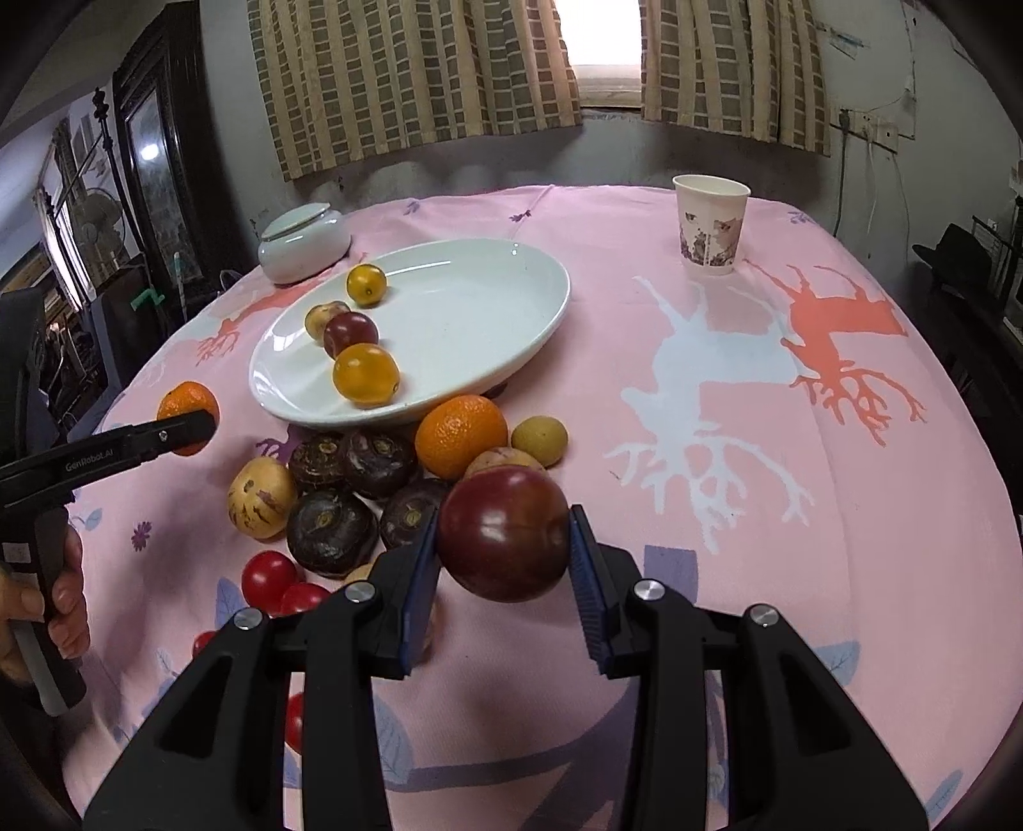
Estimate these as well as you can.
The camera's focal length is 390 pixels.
Query: Sorting the mandarin at (187, 397) and the round dark-red plum by pixel row counted from the top, smallest first, which ends up first in the list: the mandarin at (187, 397) or the round dark-red plum?
[a] the mandarin
[b] the round dark-red plum
Result: a
Query: Suppose a coordinate system puts the mandarin at (187, 397) at a lower x than the round dark-red plum. Toward which image side, left or right, does x increase?
[a] right
[b] left
Result: a
Query: If a lamp at the camera lit two equally pale objects, which would get more light, the round dark-red plum or the mandarin at (187, 397)?
[a] the round dark-red plum
[b] the mandarin
Result: a
Query: Seen from the camera, which direction should I sweep my arm to get from the mandarin at (187, 397) over to the round dark-red plum: left or right?
[a] left
[b] right
Result: b
Query: Lowering the maximum range of a depth filter until one of the round dark-red plum or the mandarin at (187, 397) is dropped, which goes first?
[a] the round dark-red plum
[b] the mandarin
Result: b
